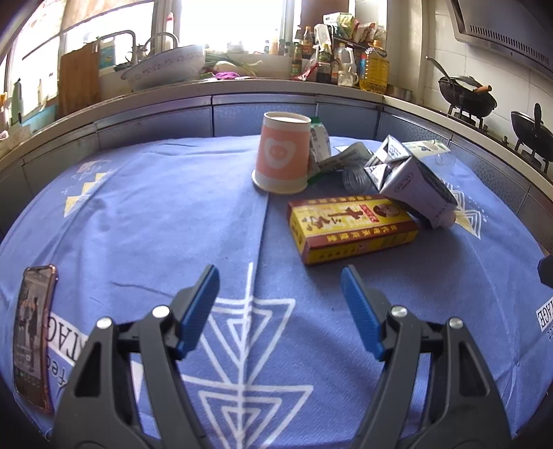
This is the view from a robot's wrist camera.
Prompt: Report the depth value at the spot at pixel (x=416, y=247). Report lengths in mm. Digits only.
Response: 188

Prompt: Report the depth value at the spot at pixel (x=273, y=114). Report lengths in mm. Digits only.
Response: 232

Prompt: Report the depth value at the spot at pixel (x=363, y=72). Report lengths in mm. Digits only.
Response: 917

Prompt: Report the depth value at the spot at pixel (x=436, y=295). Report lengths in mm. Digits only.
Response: 142

